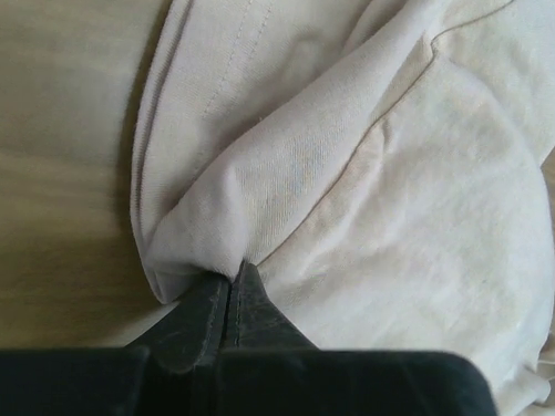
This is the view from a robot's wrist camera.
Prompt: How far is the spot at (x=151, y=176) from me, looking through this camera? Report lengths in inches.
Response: roughly 4.8 in

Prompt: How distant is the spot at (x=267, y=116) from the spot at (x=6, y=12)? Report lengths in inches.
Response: roughly 2.9 in

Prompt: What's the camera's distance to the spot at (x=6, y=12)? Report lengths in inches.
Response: roughly 3.7 in

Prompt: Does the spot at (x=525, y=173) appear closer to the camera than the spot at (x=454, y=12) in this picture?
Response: no

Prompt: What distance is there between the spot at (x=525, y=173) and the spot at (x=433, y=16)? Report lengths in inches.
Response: roughly 3.7 in

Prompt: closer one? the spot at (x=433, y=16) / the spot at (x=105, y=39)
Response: the spot at (x=105, y=39)

